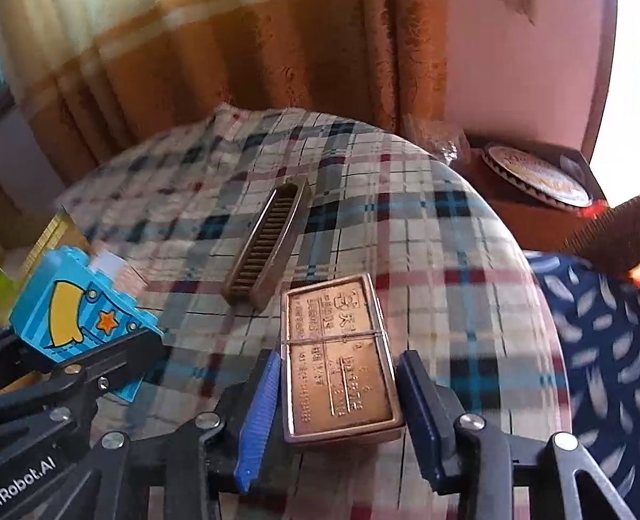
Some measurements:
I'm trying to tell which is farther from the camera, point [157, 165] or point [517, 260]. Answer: point [157, 165]
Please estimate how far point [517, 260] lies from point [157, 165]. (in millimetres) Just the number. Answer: 339
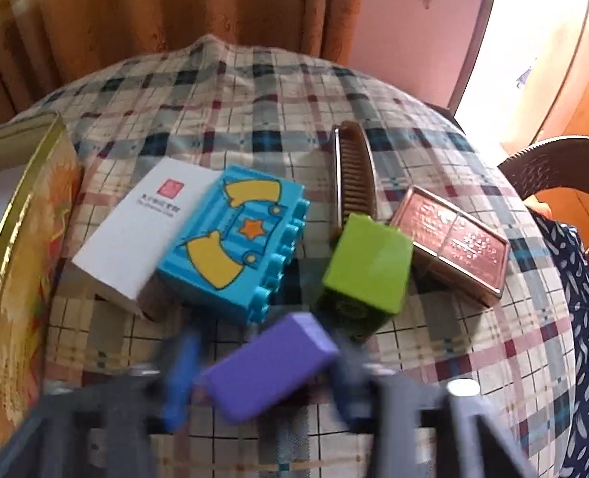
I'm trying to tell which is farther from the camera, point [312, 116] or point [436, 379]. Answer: point [312, 116]
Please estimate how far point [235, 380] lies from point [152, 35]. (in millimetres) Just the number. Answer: 586
